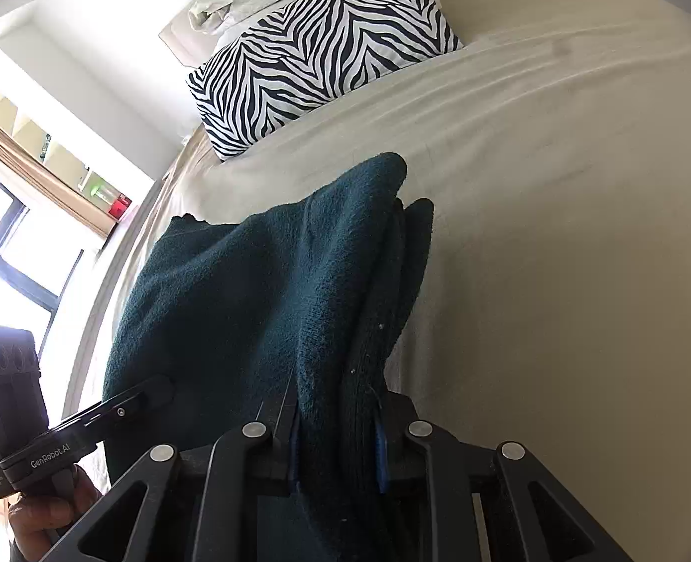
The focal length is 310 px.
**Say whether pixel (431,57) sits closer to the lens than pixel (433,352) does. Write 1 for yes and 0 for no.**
0

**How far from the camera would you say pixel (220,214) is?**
about 54.2 centimetres

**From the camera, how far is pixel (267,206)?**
about 45.1 centimetres

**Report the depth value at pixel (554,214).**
about 20.7 centimetres

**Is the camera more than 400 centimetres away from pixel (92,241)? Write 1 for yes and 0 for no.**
0

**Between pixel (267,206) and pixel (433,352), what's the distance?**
about 34.2 centimetres

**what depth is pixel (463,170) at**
about 28.3 centimetres

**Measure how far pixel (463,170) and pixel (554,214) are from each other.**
about 10.8 centimetres

